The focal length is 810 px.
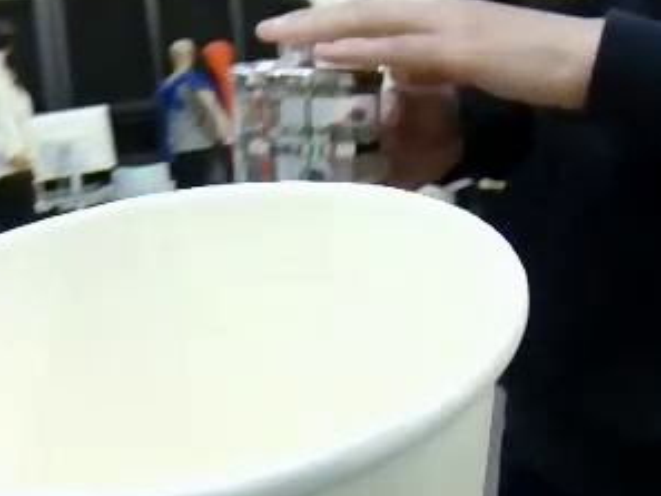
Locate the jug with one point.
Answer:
(308,118)

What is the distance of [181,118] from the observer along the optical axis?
18.899ft

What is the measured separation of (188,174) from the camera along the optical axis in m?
5.73

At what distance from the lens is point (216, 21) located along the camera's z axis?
7199 mm

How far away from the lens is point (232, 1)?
286.30 inches

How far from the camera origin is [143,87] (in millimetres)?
6834

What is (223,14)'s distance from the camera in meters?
7.23

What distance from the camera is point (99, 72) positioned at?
6.60 metres

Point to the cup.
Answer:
(192, 477)
